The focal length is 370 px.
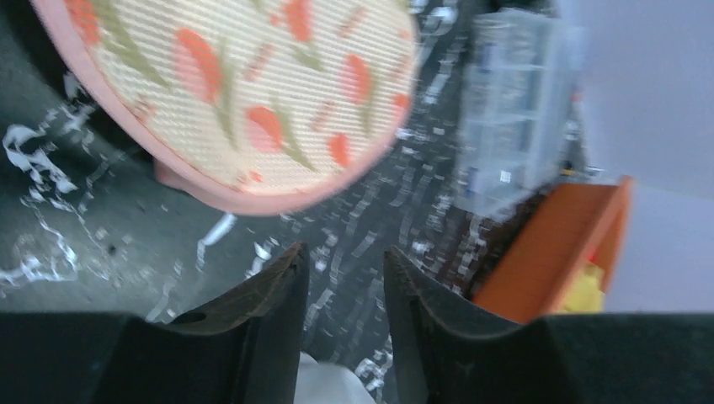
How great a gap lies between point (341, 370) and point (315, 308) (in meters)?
0.060

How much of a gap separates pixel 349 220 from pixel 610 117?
23.56 inches

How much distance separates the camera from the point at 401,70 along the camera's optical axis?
23.6 cm

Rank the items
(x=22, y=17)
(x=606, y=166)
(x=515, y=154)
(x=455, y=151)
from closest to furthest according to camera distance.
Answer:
(x=22, y=17) < (x=455, y=151) < (x=515, y=154) < (x=606, y=166)

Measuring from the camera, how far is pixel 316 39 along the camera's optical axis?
19.6cm

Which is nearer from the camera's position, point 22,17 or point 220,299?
point 220,299

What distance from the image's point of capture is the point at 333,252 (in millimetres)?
292

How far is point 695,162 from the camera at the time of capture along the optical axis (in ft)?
2.098

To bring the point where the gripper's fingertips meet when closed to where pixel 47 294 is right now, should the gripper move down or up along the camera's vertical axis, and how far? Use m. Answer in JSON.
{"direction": "down", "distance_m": 0.023}

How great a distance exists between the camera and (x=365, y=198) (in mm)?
302

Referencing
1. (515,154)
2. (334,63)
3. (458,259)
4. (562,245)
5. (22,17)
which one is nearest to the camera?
(22,17)

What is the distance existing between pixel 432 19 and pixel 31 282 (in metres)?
0.316

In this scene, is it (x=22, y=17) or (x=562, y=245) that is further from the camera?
(x=562, y=245)

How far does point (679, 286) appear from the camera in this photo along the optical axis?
27.47 inches

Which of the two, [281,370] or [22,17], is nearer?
[281,370]

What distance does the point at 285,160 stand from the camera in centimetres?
20.1

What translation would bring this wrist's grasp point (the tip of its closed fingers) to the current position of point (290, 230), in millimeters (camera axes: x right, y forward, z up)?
(-40, 106, 0)

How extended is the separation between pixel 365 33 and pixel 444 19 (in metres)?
0.135

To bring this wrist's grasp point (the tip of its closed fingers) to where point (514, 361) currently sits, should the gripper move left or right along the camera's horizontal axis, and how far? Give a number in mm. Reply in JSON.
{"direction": "right", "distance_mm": 21}

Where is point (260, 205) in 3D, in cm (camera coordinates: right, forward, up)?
(-4.7, 19.0, 0.0)

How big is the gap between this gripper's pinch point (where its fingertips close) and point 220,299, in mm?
69

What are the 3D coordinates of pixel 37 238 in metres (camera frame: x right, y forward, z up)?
(-0.137, 0.157, -0.014)

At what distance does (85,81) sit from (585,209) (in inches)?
23.96

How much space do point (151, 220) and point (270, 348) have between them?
0.140 metres

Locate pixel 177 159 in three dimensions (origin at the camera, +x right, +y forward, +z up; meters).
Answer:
(-0.072, 0.151, 0.019)

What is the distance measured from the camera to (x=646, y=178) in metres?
0.751

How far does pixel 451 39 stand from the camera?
0.327 meters
